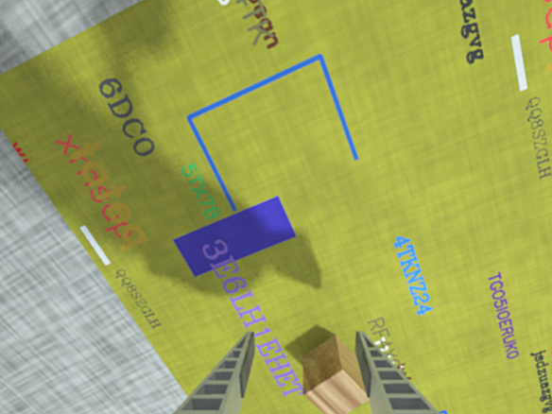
Taken left-right from the claw, the block is located 21 mm to the right.
For the jaws to point directly at the block, the camera frame direction is down.
The axial distance from the jaws to the block is 14 mm.
Point x=203, y=312 lies ahead of the gripper tips, along the gripper axis, by 49 mm.
The approach depth from the fingertips to point x=387, y=305 is about 51 mm.
